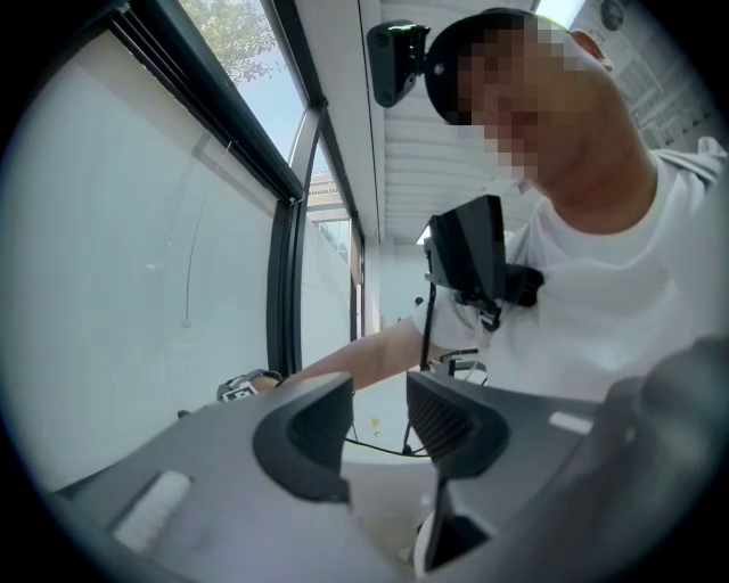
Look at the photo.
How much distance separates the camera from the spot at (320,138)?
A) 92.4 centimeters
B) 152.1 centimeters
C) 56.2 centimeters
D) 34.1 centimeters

A

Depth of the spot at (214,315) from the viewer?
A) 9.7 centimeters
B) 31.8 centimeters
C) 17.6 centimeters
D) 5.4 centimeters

B

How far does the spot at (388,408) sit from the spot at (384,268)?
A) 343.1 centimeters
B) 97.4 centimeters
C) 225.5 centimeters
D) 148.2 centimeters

C

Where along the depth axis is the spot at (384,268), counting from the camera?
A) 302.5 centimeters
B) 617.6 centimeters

A

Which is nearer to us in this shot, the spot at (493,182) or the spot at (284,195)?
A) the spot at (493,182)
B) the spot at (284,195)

B

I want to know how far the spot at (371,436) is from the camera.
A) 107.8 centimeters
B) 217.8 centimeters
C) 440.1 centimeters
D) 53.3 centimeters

A

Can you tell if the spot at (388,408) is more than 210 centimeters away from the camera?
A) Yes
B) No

B

